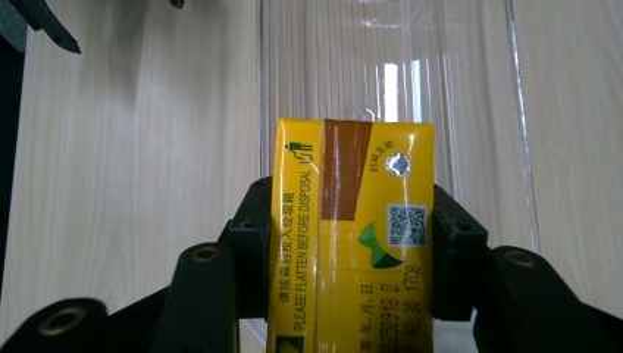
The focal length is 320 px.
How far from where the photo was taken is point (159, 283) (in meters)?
0.226

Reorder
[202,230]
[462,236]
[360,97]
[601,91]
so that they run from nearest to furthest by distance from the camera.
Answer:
[462,236], [202,230], [360,97], [601,91]

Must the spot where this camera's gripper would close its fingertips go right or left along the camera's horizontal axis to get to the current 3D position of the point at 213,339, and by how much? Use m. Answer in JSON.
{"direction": "left", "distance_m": 0.023}

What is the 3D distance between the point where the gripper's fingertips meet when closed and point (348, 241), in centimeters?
3.6

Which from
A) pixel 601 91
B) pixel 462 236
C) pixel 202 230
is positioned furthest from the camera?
pixel 601 91

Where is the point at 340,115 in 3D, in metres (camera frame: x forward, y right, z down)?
(0.255, 0.023, -0.048)

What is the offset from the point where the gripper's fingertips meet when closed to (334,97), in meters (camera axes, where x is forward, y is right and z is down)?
(0.144, 0.010, -0.069)

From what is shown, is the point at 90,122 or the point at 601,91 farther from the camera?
the point at 601,91

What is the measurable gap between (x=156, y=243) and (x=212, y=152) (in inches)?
3.03

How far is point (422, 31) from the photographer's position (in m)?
0.271

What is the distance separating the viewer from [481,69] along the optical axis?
271mm

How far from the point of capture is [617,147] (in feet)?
0.893

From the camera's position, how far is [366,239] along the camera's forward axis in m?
0.077

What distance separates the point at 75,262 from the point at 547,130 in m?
0.382

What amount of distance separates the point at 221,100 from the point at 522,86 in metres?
0.254

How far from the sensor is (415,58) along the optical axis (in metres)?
0.267

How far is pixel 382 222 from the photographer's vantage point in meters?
0.078

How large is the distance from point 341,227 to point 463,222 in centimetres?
2.8

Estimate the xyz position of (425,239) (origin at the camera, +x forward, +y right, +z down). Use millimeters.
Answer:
(78, 28, 15)

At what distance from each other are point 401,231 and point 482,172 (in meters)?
0.216

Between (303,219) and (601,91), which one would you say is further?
(601,91)

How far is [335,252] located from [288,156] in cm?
2.6

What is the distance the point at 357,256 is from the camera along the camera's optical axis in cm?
7.7

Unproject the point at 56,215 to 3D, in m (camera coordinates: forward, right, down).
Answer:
(0.226, -0.181, 0.028)

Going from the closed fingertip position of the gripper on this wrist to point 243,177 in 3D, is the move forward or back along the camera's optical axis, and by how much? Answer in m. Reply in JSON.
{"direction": "forward", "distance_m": 0.129}

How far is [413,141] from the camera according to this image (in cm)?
8.0

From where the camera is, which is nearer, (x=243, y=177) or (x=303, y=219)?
(x=303, y=219)
